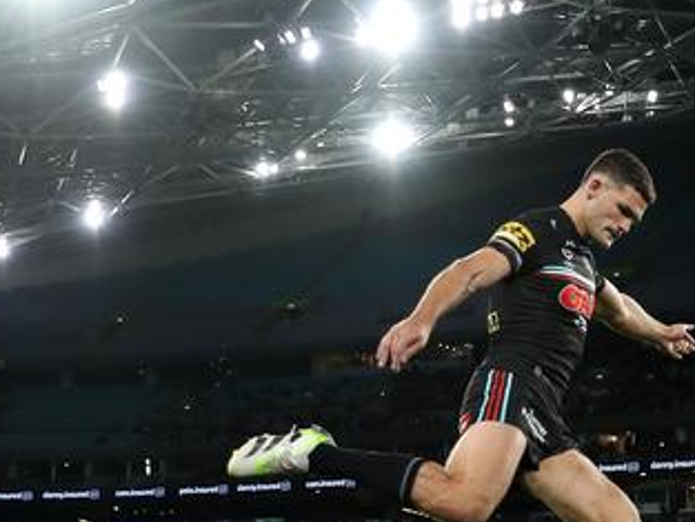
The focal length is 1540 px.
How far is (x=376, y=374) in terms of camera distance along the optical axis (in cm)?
6217

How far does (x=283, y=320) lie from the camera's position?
62.2m

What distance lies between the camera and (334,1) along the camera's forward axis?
35903 mm

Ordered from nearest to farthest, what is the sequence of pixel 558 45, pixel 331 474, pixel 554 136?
pixel 331 474 → pixel 558 45 → pixel 554 136

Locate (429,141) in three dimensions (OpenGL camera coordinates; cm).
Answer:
(261, 381, -4882)

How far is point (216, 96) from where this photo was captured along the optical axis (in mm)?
40732

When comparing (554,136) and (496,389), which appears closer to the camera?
(496,389)

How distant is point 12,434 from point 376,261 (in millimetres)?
16564

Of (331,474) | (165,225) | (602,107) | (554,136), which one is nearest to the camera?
(331,474)

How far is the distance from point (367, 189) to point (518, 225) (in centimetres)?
5754

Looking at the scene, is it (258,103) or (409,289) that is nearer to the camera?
(258,103)

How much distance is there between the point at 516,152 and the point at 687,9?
2174cm

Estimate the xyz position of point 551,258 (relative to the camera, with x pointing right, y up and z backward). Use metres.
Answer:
(1.09, 0.01, -8.18)

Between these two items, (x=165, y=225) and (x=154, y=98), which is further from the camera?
(x=165, y=225)

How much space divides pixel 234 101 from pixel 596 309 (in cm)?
3478

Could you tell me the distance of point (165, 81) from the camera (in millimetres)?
40067

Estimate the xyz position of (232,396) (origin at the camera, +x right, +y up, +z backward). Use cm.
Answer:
(-467, -550, -6389)

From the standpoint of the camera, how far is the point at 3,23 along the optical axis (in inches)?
1325

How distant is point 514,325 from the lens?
8.24 meters

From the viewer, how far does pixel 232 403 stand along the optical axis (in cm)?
6299

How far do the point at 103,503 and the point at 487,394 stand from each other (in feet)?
182

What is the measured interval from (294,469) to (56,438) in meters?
57.5

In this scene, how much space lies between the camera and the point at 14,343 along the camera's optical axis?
6559 cm
